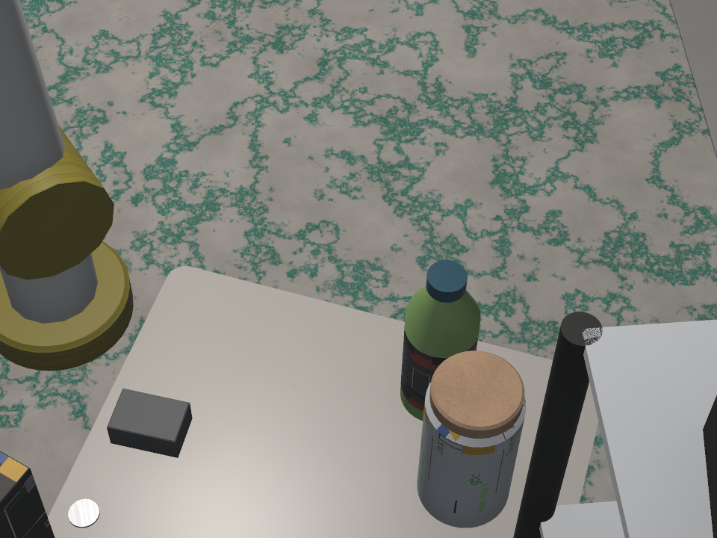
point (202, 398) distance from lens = 114.2 cm
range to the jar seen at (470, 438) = 96.9 cm
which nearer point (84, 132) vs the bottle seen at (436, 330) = the bottle seen at (436, 330)
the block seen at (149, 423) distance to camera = 109.7 cm
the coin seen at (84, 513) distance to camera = 107.4 cm
